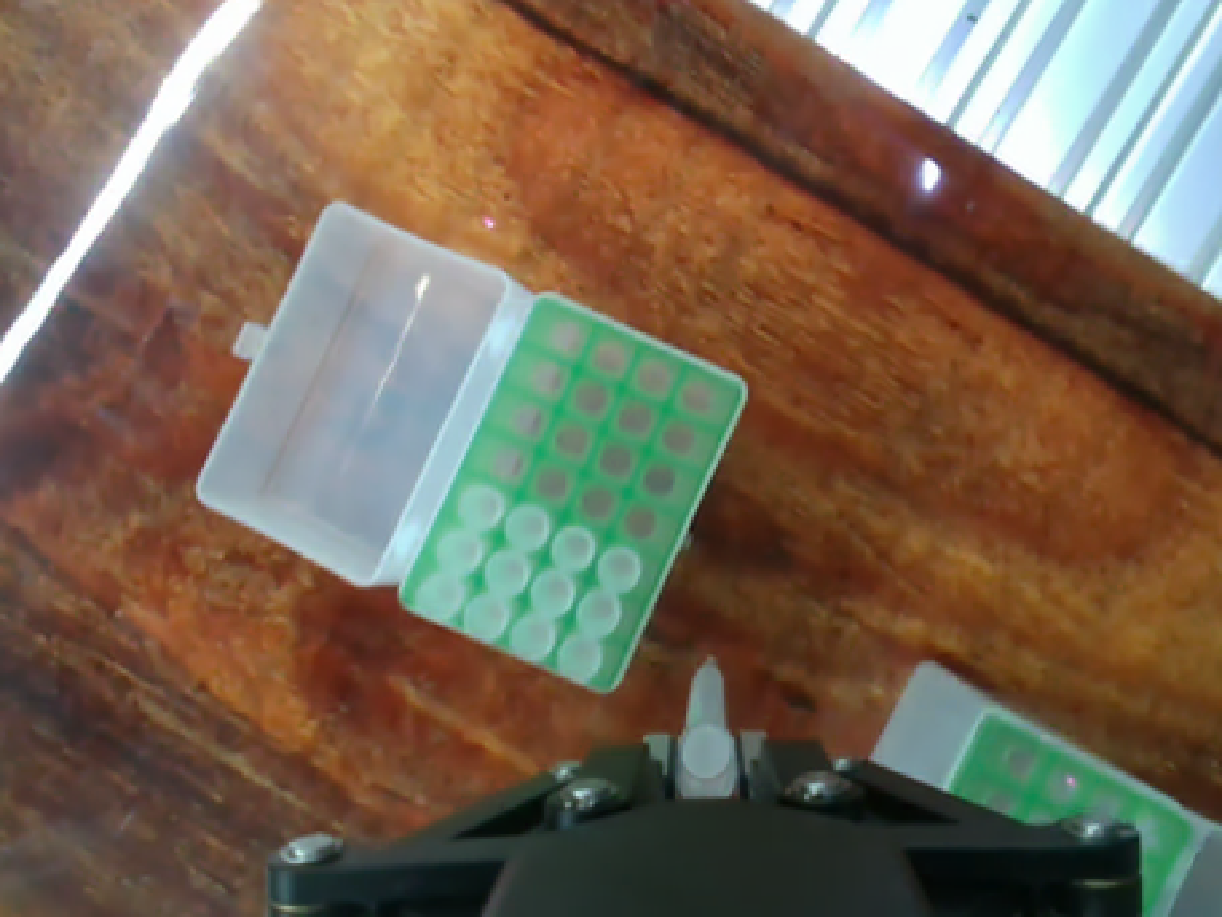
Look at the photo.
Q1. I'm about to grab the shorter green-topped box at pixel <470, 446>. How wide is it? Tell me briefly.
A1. Looks like 11.8 cm.

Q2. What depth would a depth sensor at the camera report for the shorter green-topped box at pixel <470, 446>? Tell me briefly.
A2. 43.3 cm from the camera.

